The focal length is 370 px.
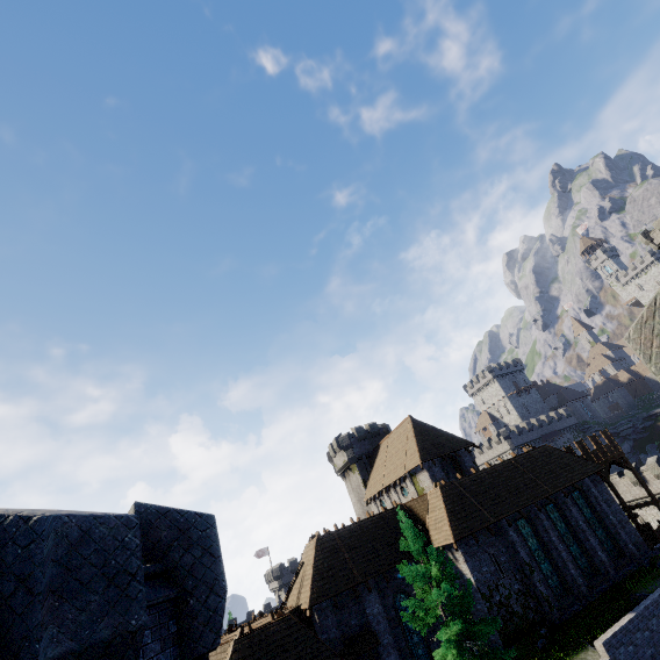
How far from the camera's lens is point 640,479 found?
32.7 m

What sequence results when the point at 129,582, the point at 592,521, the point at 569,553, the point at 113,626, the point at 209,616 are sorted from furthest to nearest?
1. the point at 592,521
2. the point at 569,553
3. the point at 209,616
4. the point at 129,582
5. the point at 113,626

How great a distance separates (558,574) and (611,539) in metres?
6.02

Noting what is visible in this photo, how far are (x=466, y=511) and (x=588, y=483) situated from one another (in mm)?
11156

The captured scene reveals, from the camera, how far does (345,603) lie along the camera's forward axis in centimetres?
2263

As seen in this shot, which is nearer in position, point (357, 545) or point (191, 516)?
point (191, 516)

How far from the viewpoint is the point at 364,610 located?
892 inches

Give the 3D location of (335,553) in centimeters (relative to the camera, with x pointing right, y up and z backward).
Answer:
(43, -1458, -2465)

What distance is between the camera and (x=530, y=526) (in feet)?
83.0

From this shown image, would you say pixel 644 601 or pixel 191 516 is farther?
pixel 644 601

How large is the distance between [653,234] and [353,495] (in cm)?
5924

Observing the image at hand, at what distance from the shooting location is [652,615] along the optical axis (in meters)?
19.4

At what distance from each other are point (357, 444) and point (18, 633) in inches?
1942

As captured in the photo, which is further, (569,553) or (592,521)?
(592,521)

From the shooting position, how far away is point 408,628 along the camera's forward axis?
22765 millimetres

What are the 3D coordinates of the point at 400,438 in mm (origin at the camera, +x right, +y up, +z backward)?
(8132, -12369, -42365)

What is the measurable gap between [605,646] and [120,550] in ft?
79.8

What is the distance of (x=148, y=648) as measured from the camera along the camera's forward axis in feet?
16.2

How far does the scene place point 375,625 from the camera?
2221 cm

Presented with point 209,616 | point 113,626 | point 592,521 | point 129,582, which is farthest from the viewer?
point 592,521

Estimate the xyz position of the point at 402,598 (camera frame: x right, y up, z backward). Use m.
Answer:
(4.62, -16.81, -23.55)

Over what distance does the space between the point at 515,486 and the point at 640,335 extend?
2529 centimetres

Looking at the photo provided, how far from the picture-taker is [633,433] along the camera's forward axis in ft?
243
